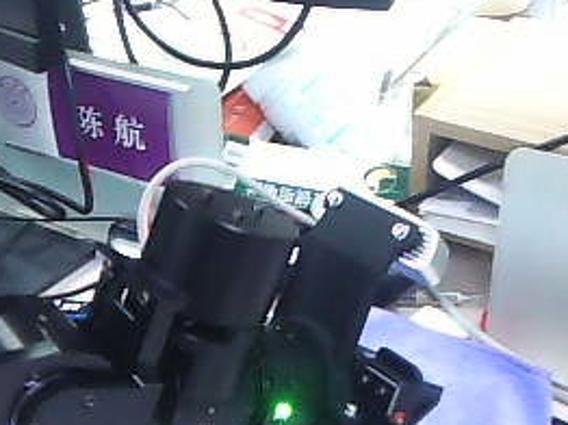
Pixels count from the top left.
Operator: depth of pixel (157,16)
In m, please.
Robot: 0.865
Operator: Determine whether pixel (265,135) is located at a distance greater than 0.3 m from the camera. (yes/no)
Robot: yes
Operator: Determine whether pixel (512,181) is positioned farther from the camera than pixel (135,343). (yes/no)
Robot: yes
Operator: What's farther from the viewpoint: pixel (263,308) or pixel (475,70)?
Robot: pixel (475,70)
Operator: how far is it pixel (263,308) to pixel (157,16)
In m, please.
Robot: 0.510
